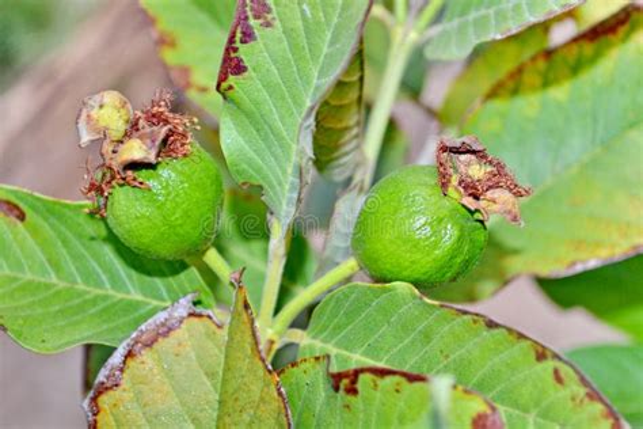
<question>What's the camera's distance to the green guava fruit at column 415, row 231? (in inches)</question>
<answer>Approximately 11.4 in.</answer>
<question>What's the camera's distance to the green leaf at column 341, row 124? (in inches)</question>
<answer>Approximately 12.8 in.</answer>
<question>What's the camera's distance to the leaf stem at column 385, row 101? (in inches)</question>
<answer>Approximately 13.8 in.</answer>
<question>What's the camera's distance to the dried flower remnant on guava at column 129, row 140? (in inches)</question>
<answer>Approximately 11.7 in.</answer>
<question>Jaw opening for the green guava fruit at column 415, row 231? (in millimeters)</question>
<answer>Approximately 27 mm.</answer>
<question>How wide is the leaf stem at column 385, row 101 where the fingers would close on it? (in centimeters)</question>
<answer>Approximately 0.5 cm.</answer>
